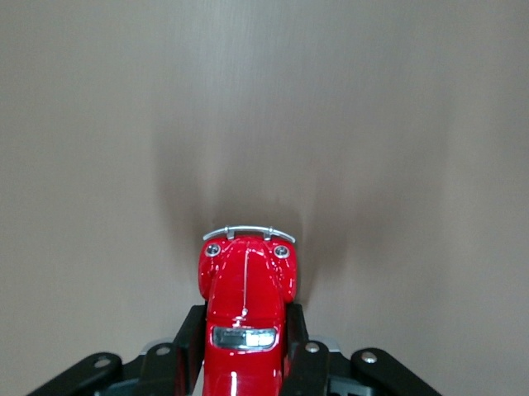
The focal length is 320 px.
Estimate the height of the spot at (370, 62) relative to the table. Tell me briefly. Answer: Its height is 0.0 cm.
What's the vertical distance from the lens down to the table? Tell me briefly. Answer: The camera is at 15.4 cm.
